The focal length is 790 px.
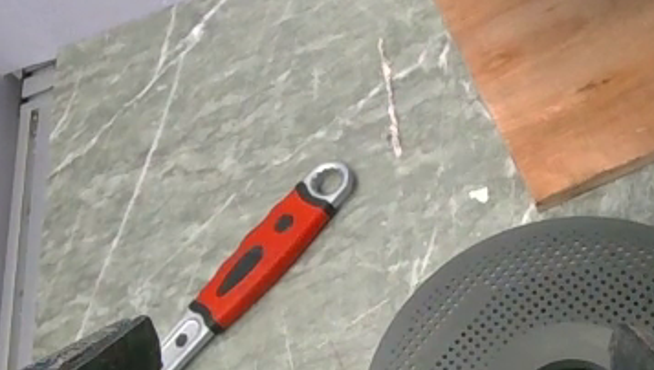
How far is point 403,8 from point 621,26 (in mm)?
163

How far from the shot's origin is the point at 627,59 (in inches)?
18.78

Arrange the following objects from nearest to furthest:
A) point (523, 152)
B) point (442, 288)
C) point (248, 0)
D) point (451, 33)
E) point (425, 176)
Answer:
point (442, 288) < point (523, 152) < point (425, 176) < point (451, 33) < point (248, 0)

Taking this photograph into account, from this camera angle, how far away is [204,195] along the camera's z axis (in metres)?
0.568

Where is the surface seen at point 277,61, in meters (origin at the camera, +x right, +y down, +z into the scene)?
(-0.035, -0.091, 0.607)

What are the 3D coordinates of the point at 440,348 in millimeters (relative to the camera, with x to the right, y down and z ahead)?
(55, 78, 371)

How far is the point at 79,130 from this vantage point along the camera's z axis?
2.143ft

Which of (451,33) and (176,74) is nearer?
(451,33)

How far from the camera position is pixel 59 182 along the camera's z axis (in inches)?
24.89

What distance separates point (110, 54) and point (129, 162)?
12.0 cm

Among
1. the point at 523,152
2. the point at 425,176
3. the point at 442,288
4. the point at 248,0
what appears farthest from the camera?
the point at 248,0

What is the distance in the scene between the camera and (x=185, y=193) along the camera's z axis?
0.577m

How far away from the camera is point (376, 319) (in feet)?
1.530

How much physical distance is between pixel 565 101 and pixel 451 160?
0.260ft

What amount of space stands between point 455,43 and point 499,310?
234 mm

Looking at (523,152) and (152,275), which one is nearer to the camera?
(523,152)

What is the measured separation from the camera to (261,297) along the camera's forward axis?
0.505 m

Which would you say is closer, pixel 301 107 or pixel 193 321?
pixel 193 321

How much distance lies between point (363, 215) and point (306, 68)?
139 mm

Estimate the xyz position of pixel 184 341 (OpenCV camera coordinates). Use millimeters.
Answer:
(-88, 99, 502)

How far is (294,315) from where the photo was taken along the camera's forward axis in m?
0.490

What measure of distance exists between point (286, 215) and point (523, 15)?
205mm

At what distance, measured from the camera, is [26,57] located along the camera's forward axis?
0.732 m
